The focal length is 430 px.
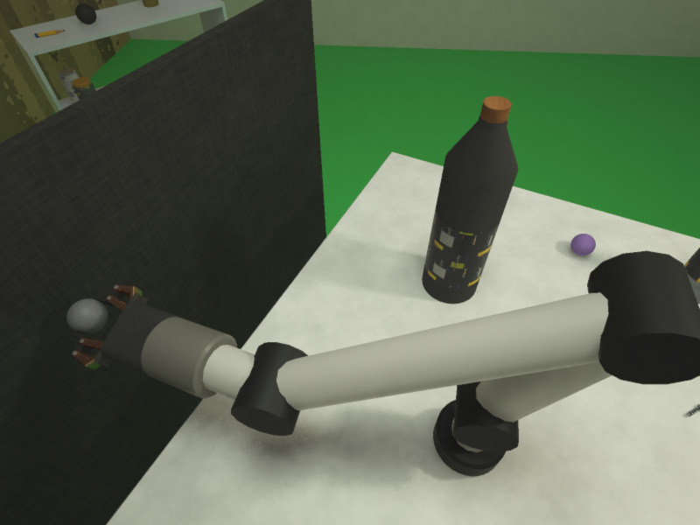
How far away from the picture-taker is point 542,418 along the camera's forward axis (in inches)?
21.68

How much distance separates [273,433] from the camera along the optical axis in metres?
0.428

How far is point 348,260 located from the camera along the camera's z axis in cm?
73.2

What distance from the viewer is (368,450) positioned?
1.725ft

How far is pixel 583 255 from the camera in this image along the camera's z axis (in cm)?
73.6

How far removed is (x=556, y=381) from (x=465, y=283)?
0.964 ft

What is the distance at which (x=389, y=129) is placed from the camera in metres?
2.722

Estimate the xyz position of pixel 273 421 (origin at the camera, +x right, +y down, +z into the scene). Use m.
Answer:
(-0.072, 0.148, 0.401)

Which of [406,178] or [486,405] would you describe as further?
[406,178]

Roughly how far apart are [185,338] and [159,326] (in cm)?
3.8

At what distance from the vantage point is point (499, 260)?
2.396ft

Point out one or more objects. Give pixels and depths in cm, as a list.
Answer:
- ball [87, 316]: 50.7 cm
- bottle [470, 205]: 52.1 cm

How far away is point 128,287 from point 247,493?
281 millimetres

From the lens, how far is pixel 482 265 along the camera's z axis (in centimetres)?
62.0

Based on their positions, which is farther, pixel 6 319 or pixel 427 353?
pixel 6 319

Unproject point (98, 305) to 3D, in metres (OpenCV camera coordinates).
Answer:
(-0.306, 0.053, 0.521)

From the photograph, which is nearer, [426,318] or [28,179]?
[28,179]

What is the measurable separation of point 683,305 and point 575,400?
34.6 cm
